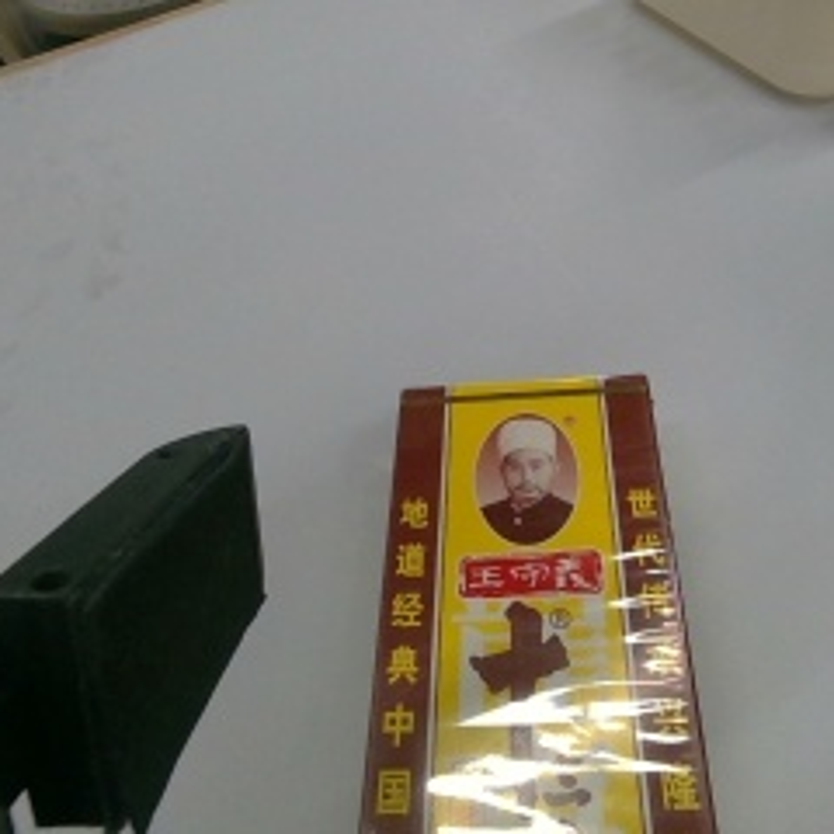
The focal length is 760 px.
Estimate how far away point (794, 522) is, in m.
0.175
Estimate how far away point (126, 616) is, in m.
0.067
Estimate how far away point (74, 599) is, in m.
0.060
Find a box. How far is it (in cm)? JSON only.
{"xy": [536, 734], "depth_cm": 12.9}
